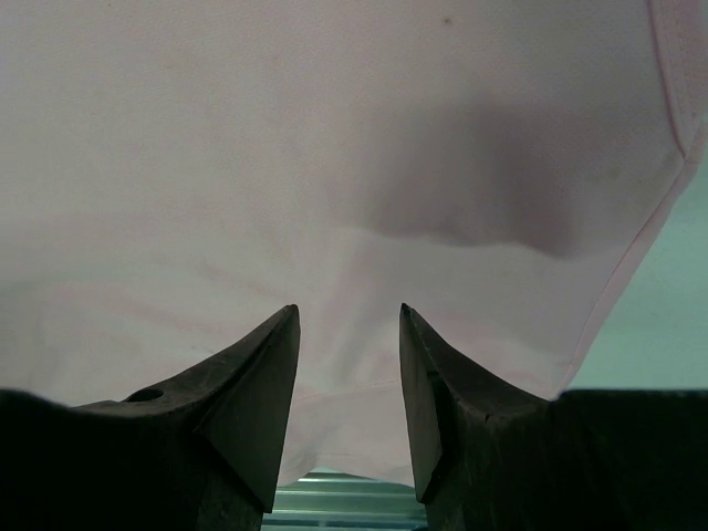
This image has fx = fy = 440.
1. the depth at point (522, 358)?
8.7 in
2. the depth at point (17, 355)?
9.7 in
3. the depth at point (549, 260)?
7.3 in
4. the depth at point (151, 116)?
6.3 in
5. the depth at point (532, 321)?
8.1 in
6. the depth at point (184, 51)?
5.8 in
